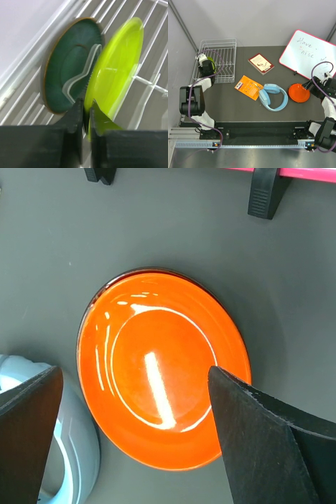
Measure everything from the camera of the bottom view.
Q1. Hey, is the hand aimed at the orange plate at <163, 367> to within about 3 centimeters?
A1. No

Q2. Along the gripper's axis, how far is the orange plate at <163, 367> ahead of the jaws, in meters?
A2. 0.043

